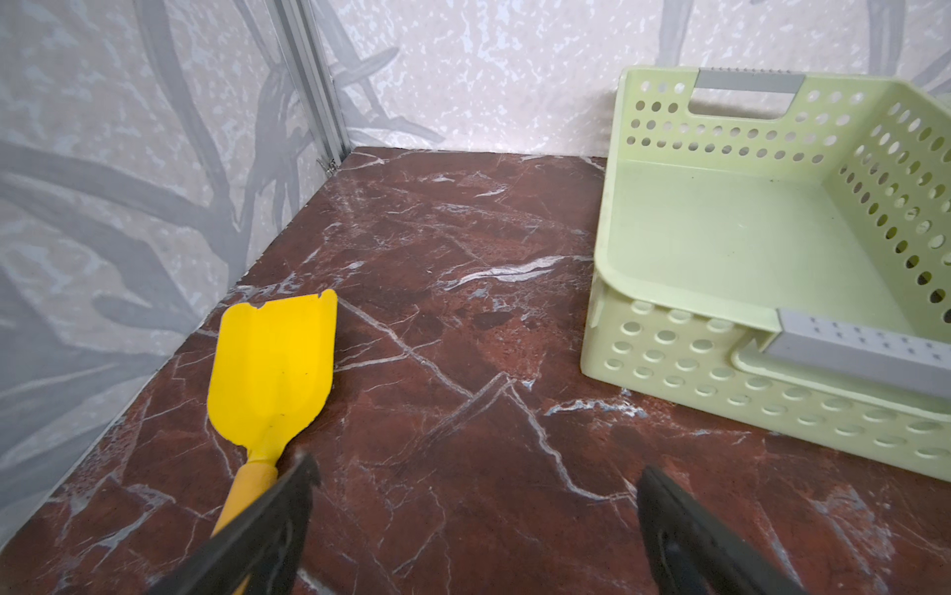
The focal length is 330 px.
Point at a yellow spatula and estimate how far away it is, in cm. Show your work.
Location: (272, 370)
Endpoints: (208, 406), (317, 414)
Apparent size = √((317 − 208)² + (414 − 406)²) = 109 px
Physical size ≈ 6.0 cm
Distance from the camera = focal length × physical size ÷ apparent size = 330 × 6.0 ÷ 109 = 18.2 cm
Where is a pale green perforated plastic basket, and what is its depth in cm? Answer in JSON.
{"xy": [774, 230], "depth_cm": 27.3}
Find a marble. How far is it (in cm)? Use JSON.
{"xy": [483, 455], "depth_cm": 17.5}
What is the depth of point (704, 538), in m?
0.067
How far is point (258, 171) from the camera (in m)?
0.355
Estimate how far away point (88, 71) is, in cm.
21.9
